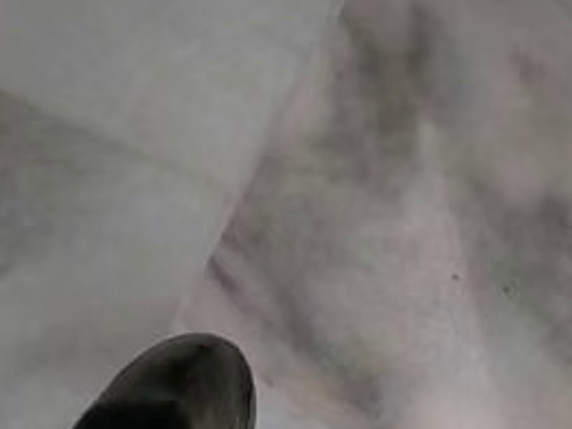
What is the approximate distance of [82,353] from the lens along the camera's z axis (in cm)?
64.2

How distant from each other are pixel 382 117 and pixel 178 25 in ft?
0.54

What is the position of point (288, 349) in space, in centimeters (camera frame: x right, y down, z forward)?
(0.2, 9.8, 63.2)

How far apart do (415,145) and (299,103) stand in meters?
0.09

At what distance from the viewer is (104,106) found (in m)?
0.67

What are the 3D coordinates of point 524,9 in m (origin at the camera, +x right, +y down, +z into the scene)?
(0.175, -0.148, 0.660)

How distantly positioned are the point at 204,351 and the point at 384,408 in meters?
0.55

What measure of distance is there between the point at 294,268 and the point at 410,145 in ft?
0.40

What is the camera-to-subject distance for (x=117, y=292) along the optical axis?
2.123ft

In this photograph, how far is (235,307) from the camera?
2.098ft

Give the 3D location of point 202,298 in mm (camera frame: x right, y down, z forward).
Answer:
(-60, 62, 642)

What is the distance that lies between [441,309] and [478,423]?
0.09 metres

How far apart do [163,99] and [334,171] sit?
5.40 inches

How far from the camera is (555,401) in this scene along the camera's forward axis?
0.61 m

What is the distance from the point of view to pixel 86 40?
679mm

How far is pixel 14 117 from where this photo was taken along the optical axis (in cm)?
67.4

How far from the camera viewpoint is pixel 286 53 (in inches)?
26.24

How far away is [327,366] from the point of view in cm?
62.8
